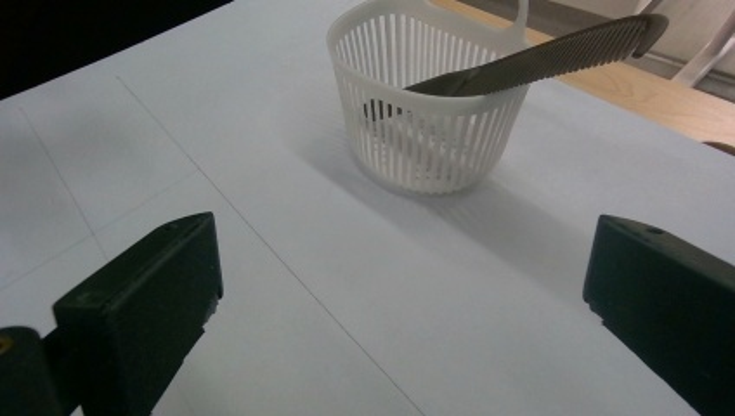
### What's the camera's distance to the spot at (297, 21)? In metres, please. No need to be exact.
0.46 metres.

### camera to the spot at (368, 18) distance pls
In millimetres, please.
286 millimetres.

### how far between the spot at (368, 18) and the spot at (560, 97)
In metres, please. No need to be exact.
0.19 metres.

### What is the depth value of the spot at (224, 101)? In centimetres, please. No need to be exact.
37 centimetres.

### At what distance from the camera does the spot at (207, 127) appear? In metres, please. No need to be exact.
0.35 metres.

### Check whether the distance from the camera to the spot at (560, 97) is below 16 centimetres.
No.

